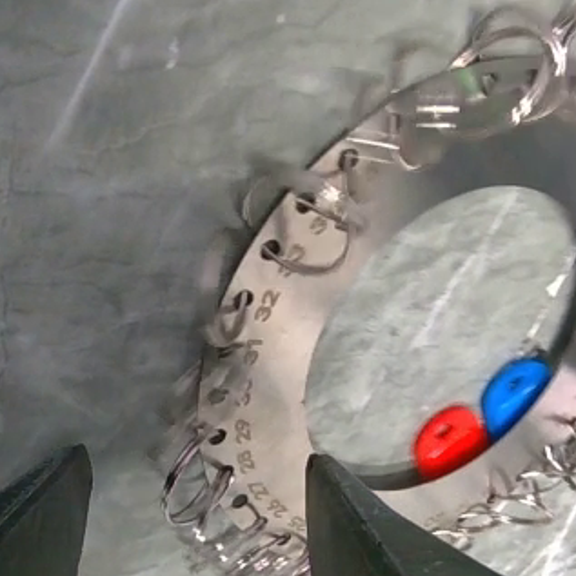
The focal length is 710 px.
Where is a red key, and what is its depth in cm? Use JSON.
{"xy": [453, 436], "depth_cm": 20.9}
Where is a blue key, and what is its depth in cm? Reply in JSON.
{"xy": [518, 384], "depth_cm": 20.7}
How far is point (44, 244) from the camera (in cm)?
12.4
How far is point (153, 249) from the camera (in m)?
0.13
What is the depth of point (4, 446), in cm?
14.4
